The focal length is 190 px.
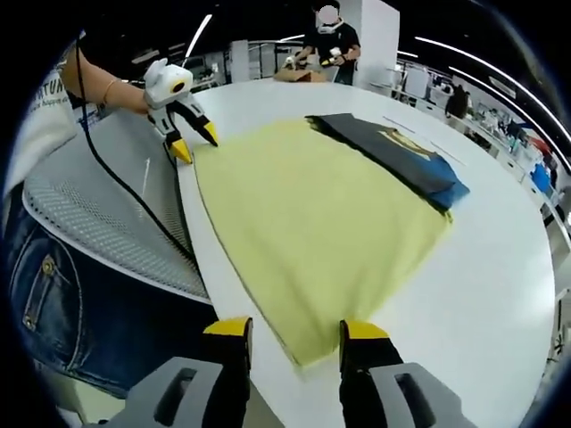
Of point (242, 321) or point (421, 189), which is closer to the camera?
point (242, 321)

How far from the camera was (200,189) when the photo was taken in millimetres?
218

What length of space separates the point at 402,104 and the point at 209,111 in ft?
2.985

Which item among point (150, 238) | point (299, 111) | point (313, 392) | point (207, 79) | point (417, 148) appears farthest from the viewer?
point (207, 79)

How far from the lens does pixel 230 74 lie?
151.74 inches

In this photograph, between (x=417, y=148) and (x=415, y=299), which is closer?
(x=415, y=299)

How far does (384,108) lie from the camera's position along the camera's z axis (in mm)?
556

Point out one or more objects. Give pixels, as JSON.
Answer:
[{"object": "white round table", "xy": [500, 294]}]

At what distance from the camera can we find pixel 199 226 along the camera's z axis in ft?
0.588

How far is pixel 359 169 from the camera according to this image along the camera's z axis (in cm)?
23.0

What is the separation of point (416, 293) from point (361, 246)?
0.064m

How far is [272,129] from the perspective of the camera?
1.052ft

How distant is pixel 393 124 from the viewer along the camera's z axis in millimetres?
417

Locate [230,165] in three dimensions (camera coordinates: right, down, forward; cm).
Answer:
(-8.8, -9.2, 24.5)

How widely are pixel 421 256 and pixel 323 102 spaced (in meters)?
0.599

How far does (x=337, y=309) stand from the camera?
12.3 centimetres

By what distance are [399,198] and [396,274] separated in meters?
0.101

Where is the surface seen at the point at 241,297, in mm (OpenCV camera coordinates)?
(-39, 51, 133)
